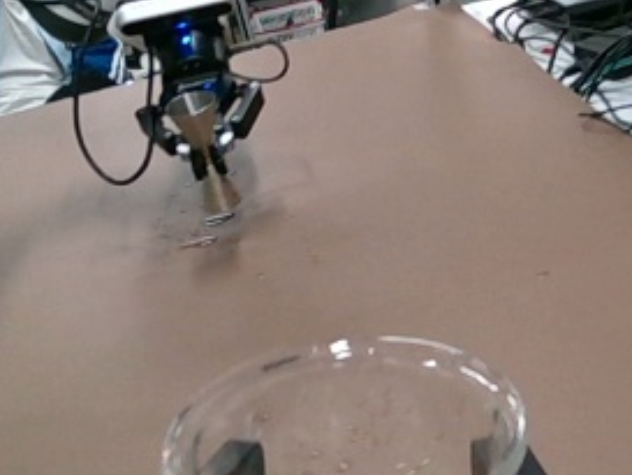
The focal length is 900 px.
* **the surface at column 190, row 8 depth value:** 894mm.
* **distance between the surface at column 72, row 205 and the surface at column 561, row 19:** 694mm.
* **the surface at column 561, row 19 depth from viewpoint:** 1218mm.
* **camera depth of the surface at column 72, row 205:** 1094mm.
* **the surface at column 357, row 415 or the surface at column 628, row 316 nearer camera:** The surface at column 357, row 415.
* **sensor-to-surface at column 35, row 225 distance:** 1070mm.
